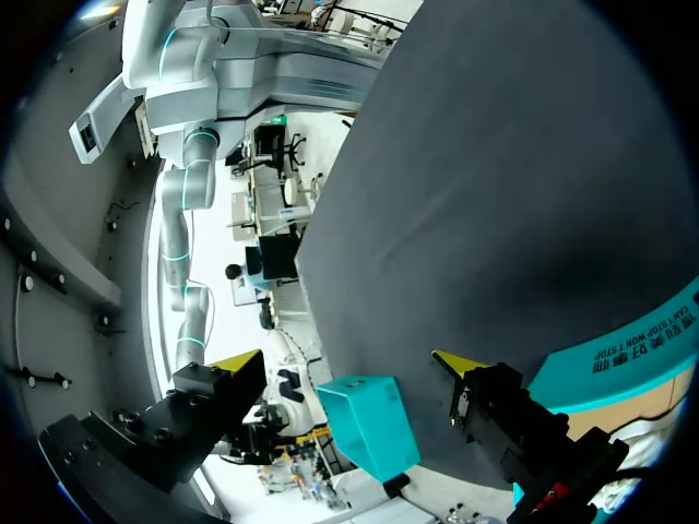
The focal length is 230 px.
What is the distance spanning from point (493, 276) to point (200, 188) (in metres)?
0.703

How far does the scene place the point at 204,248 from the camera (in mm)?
3175

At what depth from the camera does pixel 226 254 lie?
129.44 inches

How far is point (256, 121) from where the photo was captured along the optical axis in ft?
2.216

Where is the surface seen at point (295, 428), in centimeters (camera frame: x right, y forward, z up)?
(-12.3, 43.6, -37.7)

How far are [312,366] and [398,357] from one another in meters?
2.957

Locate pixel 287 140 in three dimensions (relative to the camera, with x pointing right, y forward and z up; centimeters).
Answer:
(-117.7, 393.2, 250.2)

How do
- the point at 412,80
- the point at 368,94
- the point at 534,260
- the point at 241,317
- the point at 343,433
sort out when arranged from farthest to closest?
1. the point at 241,317
2. the point at 343,433
3. the point at 368,94
4. the point at 412,80
5. the point at 534,260

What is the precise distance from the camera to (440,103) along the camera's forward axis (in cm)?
30.2

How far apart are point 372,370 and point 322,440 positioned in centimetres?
263.8

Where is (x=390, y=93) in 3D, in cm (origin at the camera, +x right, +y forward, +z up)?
(9.5, 40.1, 38.9)

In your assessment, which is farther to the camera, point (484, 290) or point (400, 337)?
point (400, 337)

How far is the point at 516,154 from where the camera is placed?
220mm

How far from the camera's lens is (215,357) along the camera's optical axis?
266.6 cm

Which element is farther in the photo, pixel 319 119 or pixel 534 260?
pixel 319 119

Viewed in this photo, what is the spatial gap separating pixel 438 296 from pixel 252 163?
4092 millimetres

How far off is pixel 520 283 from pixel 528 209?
0.101 meters

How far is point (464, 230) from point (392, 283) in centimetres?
22.9

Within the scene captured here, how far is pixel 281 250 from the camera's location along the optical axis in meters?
2.319

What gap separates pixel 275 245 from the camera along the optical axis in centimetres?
229.3

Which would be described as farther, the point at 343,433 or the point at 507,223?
the point at 343,433

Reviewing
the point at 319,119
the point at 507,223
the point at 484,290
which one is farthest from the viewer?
the point at 319,119

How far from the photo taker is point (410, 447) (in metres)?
0.481
